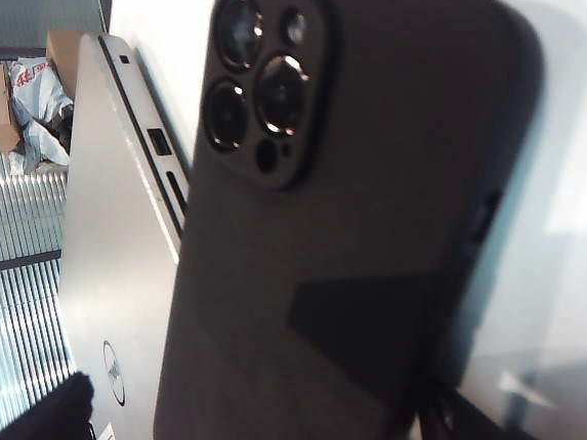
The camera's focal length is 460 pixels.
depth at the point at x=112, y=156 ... 0.202m.
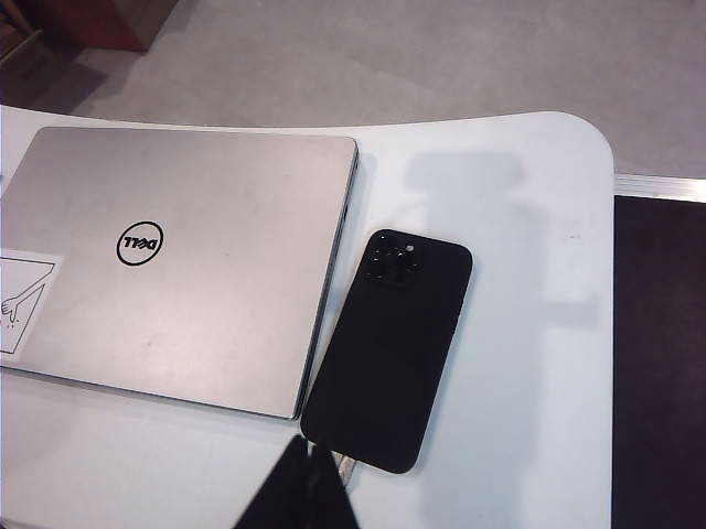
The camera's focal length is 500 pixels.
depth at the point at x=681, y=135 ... 1.136m.
